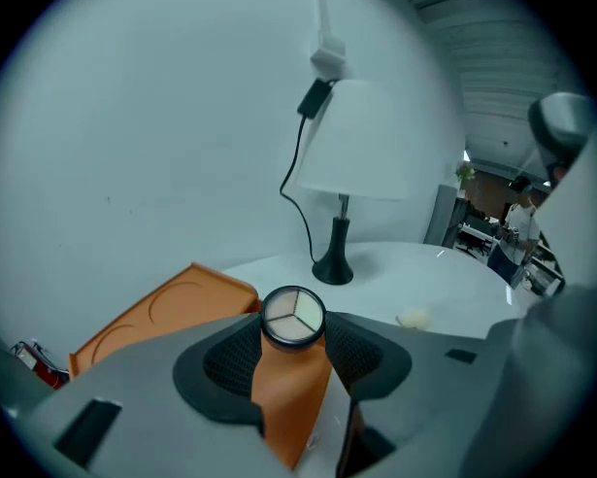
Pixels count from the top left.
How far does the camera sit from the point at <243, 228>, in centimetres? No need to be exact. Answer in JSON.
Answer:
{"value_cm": 34}
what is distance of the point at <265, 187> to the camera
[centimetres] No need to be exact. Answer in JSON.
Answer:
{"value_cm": 33}
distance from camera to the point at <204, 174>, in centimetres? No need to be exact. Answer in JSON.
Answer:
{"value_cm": 26}
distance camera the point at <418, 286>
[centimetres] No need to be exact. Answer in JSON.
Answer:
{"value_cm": 30}
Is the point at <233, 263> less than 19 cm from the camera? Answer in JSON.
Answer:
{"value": false}
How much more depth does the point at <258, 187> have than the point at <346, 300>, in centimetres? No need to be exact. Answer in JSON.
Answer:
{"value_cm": 5}
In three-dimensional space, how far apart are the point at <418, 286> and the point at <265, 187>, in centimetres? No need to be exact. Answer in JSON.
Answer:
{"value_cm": 44}
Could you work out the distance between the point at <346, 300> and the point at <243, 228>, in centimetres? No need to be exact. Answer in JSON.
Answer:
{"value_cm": 28}
